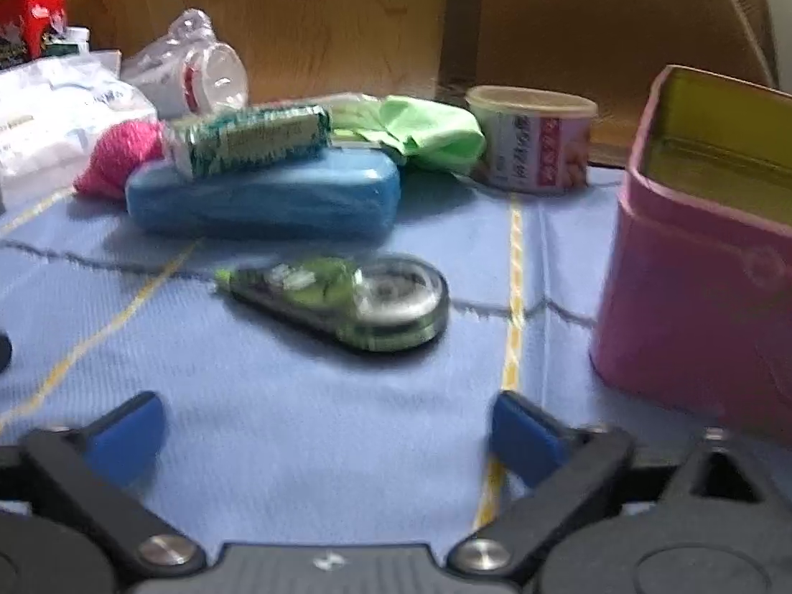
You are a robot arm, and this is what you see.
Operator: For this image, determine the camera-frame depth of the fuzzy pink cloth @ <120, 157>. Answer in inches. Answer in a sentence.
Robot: The distance from the camera to the fuzzy pink cloth @ <120, 157> is 12.0 in.
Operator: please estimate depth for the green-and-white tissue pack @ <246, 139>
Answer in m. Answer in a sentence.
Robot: From the viewpoint of this photo, the green-and-white tissue pack @ <246, 139> is 0.239 m away.
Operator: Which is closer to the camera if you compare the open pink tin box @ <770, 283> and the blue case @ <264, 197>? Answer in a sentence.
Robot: Looking at the open pink tin box @ <770, 283> and the blue case @ <264, 197>, what sits nearer the lens is the open pink tin box.
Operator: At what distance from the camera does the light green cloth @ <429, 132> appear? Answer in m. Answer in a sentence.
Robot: Measured from the camera, the light green cloth @ <429, 132> is 0.277 m away.
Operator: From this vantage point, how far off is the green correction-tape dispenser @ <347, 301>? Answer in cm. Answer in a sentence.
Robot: Along the camera's viewing axis, the green correction-tape dispenser @ <347, 301> is 18.8 cm out.
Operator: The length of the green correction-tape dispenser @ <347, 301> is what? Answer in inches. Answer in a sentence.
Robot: Taking its longest dimension, the green correction-tape dispenser @ <347, 301> measures about 2.9 in.
